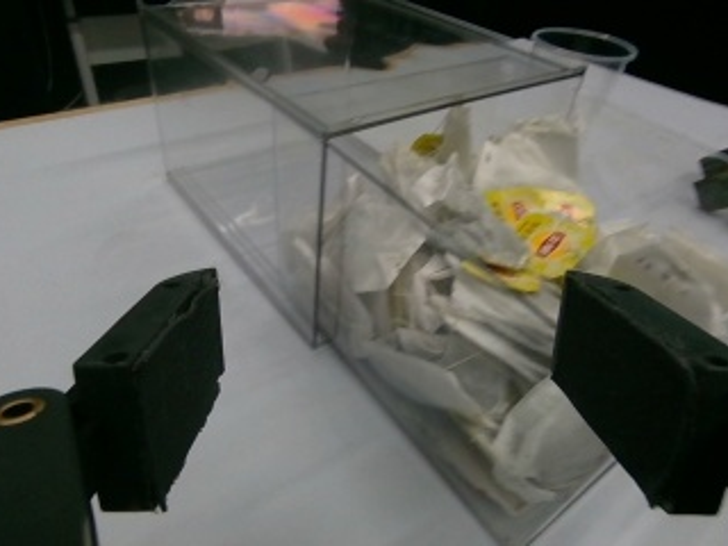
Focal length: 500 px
Looking through the camera, the yellow tea-bag packet located at column 535, row 228 is about 22 centimetres away.
From the look of it, the spot at pixel column 331, row 447 is 20 centimetres from the camera.
Between the spot at pixel column 255, row 23 and the spot at pixel column 353, row 483, the one lying at greater depth is the spot at pixel column 255, row 23.
The spot at pixel column 315, row 410 and the spot at pixel column 67, row 278 differ in depth, and the closer of them is the spot at pixel column 315, row 410.
The estimated depth of the spot at pixel column 340, row 249 from the camera is 21 centimetres.
The photo places the spot at pixel column 162, row 117 at a depth of 30 centimetres.
